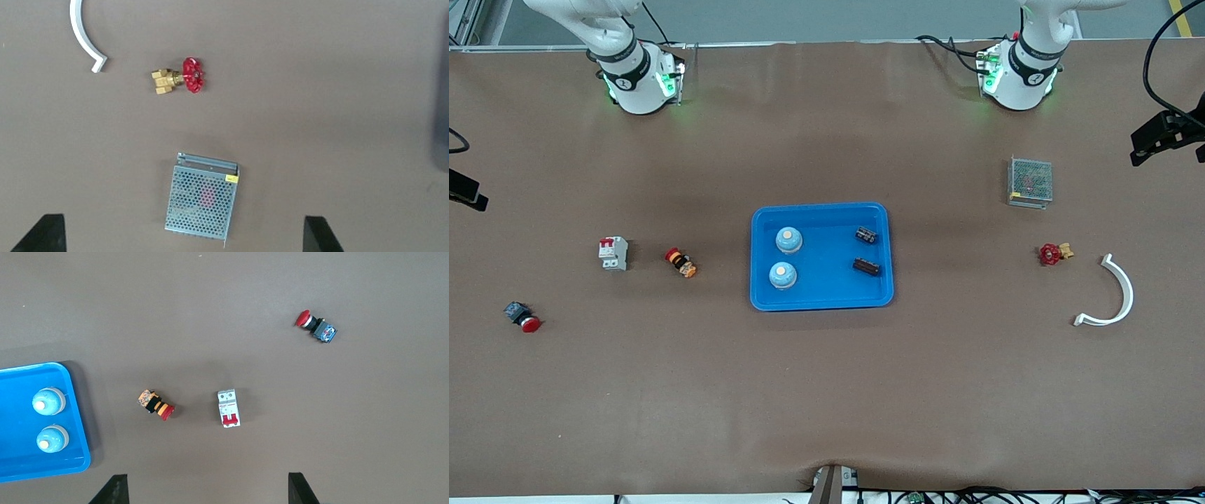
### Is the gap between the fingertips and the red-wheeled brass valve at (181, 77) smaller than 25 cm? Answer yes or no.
No.

